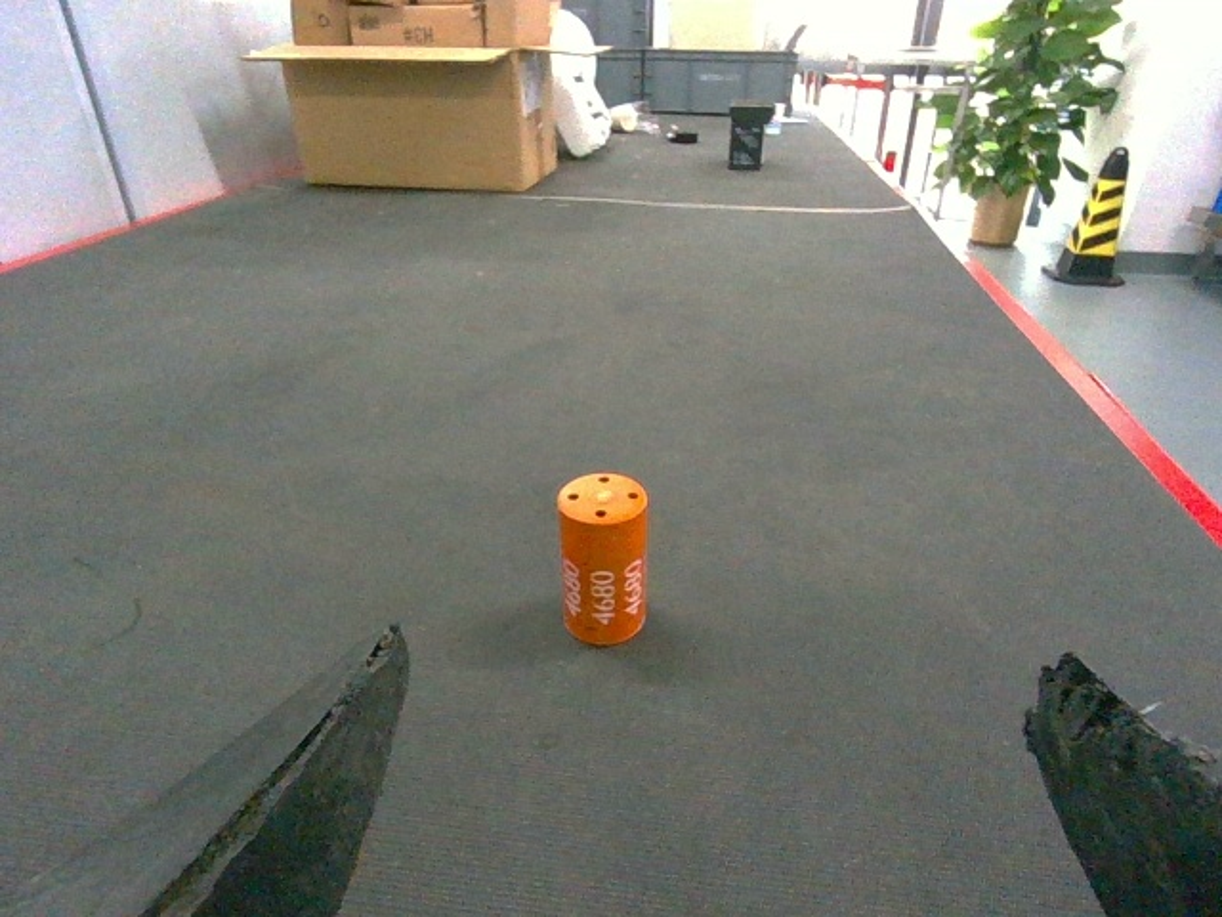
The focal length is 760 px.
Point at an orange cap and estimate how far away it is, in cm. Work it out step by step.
Position in the image: (606, 560)
Edges: (602, 472), (602, 646)
Span in pixels = 646 - 472 = 174 px
Physical span ≈ 9.2 cm
Distance from the camera = focal length * physical span / span in pixels = 760 * 9.2 / 174 = 40.2 cm
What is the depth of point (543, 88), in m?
1.53
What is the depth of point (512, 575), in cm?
45.4
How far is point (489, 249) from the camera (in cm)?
110.5
